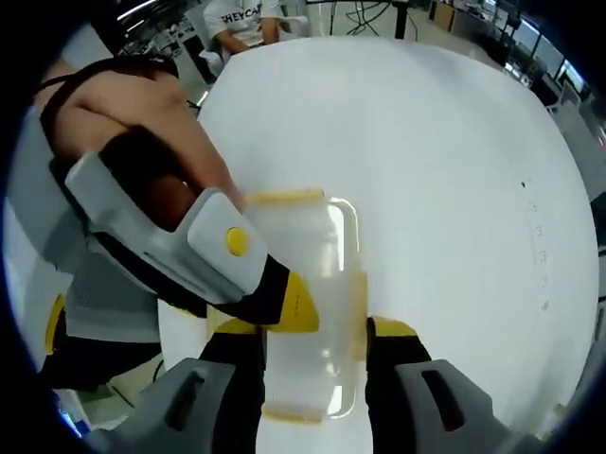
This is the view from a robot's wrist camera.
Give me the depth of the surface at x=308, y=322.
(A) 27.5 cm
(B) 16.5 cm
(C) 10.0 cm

C

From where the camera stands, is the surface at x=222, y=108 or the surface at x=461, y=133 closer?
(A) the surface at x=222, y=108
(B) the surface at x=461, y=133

B

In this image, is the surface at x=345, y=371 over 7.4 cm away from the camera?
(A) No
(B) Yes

B

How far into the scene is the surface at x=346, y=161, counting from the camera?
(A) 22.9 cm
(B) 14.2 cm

A

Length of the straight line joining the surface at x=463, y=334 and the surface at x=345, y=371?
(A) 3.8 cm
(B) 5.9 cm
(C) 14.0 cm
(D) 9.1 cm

C

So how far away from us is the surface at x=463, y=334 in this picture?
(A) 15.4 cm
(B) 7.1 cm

A

